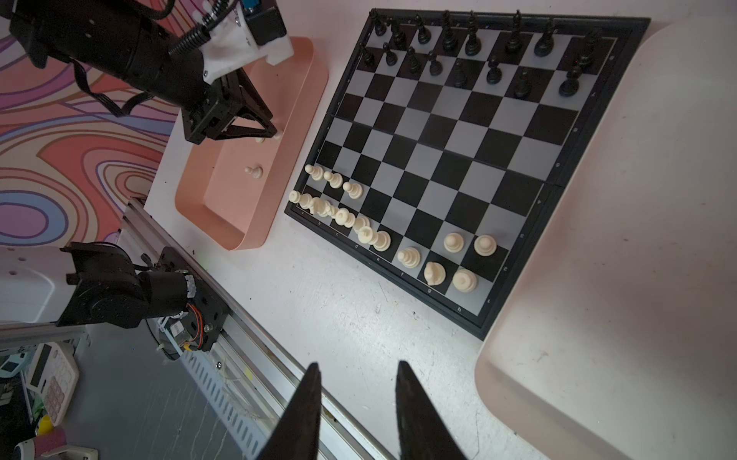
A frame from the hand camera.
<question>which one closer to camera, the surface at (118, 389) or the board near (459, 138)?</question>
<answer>The board near (459, 138).</answer>
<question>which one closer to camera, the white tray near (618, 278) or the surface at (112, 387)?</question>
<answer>The white tray near (618, 278).</answer>
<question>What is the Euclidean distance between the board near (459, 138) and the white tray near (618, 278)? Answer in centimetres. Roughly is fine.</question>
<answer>15 centimetres.</answer>
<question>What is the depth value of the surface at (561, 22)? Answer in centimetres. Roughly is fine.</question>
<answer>21 centimetres.</answer>
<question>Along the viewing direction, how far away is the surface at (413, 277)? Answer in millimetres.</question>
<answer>235 millimetres.</answer>
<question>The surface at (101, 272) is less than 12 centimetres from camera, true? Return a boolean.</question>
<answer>False</answer>
